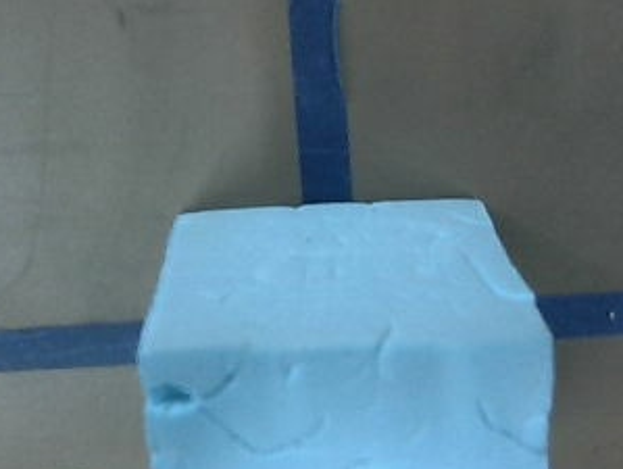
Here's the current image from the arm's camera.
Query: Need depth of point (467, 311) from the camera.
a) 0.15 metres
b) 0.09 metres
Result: a
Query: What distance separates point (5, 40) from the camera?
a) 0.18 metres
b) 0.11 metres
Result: a
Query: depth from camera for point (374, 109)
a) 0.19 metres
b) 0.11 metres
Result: a
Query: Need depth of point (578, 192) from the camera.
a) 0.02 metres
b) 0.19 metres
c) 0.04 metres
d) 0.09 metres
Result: b
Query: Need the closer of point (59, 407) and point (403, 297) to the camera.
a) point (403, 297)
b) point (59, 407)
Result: a
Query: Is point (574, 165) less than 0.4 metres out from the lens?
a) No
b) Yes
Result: b
